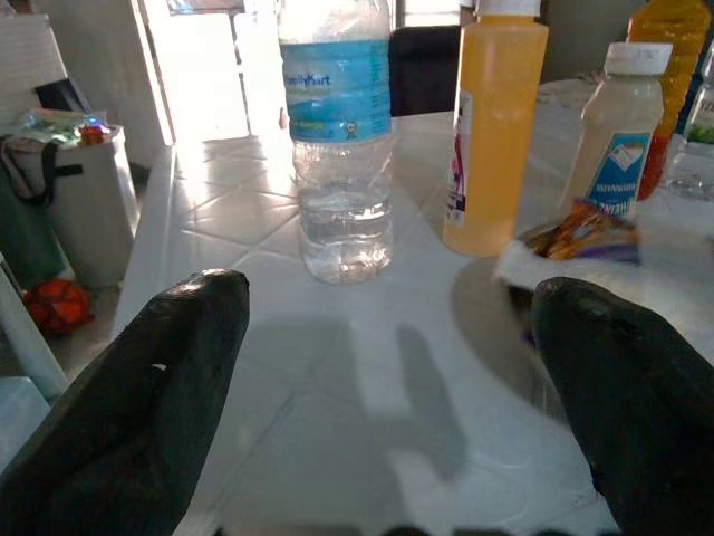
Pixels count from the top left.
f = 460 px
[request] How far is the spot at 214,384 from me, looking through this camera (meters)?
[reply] 0.080 m
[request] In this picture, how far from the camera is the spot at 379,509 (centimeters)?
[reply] 16.2 cm
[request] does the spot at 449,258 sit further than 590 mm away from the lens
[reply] no
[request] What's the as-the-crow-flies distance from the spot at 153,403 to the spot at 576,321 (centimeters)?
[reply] 7.1 cm
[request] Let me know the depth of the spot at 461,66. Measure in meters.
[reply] 0.281 m
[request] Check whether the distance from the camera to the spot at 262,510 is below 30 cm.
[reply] yes
